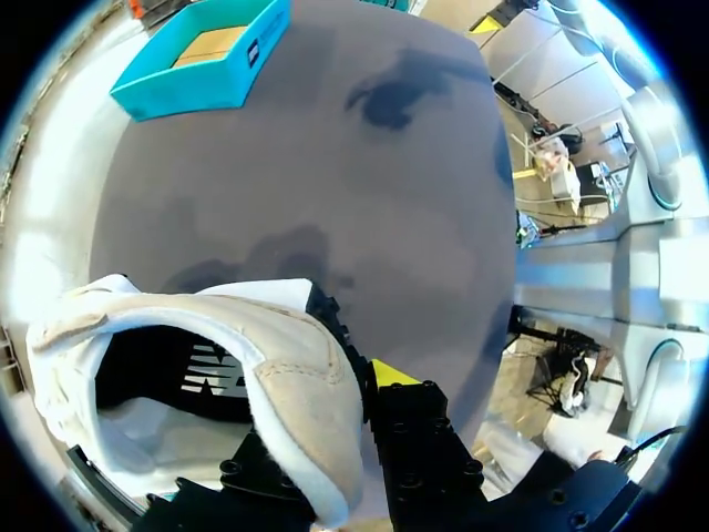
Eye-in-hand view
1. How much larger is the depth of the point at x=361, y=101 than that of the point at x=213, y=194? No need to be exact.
0.05 meters.
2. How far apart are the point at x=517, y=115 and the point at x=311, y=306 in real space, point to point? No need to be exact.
Straight line: 2.65 meters.
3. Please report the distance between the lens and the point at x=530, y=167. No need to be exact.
Roughly 1.48 meters.
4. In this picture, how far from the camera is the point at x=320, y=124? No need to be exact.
The depth is 0.37 meters.
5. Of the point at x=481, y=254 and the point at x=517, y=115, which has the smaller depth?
The point at x=481, y=254 is nearer the lens.
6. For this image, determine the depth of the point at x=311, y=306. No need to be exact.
Looks like 0.12 meters.
